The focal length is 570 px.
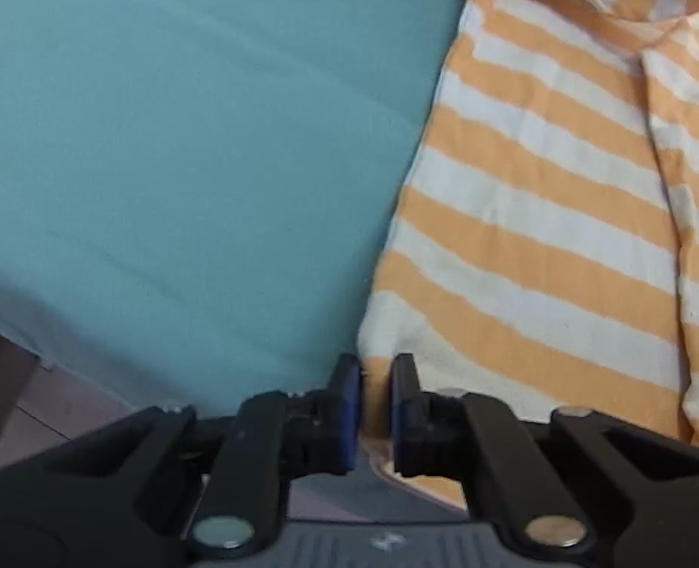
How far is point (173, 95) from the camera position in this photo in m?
0.227

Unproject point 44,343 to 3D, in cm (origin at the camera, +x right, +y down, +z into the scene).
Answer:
(-12.3, 2.6, 20.4)

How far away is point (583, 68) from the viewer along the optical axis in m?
0.289

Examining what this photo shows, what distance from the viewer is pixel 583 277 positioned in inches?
9.12

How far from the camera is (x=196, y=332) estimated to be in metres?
0.196

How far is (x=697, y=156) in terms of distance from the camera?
269 mm

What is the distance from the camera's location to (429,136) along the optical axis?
24.4 cm

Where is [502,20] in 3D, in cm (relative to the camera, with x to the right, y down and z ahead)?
(8.6, -14.9, 28.9)

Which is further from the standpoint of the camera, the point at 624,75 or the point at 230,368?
the point at 624,75

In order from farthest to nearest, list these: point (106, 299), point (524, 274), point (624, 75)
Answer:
point (624, 75) > point (524, 274) > point (106, 299)

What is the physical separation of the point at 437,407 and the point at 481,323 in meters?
0.116

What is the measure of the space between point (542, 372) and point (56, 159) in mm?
213

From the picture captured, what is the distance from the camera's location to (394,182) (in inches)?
9.26

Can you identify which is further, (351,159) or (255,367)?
(351,159)

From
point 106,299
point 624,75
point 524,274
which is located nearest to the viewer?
point 106,299

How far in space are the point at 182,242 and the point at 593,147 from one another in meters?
0.204

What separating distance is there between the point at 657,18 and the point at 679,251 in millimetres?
156

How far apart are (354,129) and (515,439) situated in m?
0.183

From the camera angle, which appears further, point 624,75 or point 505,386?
point 624,75

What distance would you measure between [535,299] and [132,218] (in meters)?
0.164

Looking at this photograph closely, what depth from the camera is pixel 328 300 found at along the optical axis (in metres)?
0.210

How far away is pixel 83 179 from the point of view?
20.5 centimetres

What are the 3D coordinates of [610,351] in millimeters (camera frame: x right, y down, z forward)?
(108, 30, 219)
